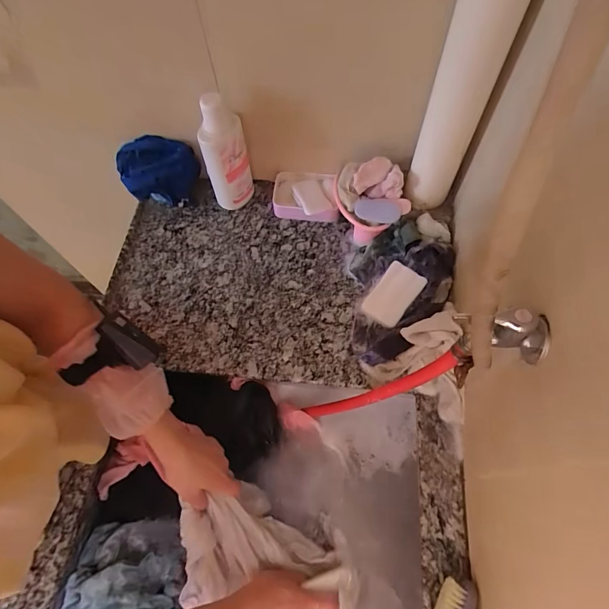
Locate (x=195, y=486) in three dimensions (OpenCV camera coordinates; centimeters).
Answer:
(-14.4, 24.1, 50.5)

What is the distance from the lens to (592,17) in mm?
158

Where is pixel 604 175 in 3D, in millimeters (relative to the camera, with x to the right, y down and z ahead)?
(214, -92, 272)

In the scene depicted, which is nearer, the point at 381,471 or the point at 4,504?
the point at 4,504

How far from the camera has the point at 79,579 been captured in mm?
558

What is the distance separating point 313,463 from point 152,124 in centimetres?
65.9

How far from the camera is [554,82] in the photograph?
184mm

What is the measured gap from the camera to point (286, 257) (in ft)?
2.298

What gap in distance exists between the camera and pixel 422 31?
1.497 feet

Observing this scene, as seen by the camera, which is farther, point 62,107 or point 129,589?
point 62,107

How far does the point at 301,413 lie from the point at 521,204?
0.526 meters

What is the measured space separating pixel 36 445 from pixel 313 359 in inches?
14.71

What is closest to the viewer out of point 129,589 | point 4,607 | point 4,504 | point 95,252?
point 4,504

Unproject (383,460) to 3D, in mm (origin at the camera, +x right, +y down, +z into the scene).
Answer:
(139, 272, 665)

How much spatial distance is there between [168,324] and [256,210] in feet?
0.910

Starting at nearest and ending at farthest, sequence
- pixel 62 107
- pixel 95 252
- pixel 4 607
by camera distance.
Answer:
pixel 4 607
pixel 62 107
pixel 95 252

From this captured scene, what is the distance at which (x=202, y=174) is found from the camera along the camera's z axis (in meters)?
0.755

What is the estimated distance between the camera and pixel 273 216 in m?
0.742

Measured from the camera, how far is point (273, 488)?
0.649 m

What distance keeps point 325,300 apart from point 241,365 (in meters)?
0.179

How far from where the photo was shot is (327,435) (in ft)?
2.187

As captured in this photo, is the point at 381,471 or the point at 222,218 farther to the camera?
the point at 222,218

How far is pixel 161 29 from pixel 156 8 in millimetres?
26
